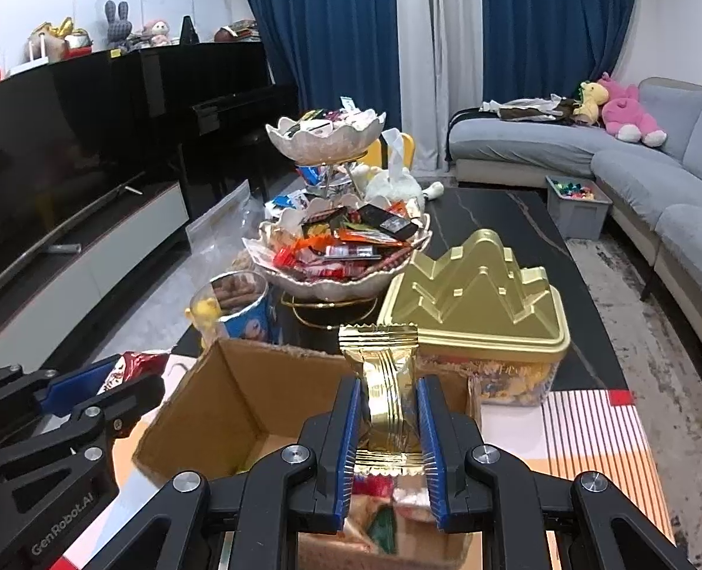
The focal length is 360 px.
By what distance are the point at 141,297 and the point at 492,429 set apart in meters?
1.58

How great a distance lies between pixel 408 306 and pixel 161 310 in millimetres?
1324

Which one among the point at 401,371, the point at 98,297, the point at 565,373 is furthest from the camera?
the point at 98,297

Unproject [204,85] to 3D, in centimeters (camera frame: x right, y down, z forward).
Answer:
(-90.0, -117.7, 180.4)

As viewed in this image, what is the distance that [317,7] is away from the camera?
6.589ft

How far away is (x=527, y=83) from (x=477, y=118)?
683 millimetres

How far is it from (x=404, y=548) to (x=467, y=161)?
1.77m

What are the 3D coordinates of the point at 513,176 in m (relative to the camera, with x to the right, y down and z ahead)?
(0.810, -0.554, 1.643)

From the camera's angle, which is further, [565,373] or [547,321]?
[565,373]

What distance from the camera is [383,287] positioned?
46.7 cm

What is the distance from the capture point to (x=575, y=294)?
1.757 ft

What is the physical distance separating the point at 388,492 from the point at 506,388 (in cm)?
17.5

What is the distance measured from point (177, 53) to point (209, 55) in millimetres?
308

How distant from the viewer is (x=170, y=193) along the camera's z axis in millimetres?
1515

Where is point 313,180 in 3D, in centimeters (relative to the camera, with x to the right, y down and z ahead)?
(-9.8, -26.0, 88.1)

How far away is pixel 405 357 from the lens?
12.8 centimetres

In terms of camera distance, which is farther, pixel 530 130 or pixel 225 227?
pixel 530 130

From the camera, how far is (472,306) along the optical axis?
1.117 feet

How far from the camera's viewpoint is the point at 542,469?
0.31 m

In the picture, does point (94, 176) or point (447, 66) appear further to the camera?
point (447, 66)

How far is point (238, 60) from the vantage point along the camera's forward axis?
2060mm

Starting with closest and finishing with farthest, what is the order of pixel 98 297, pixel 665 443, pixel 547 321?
pixel 547 321 < pixel 665 443 < pixel 98 297

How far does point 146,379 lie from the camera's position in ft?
0.47
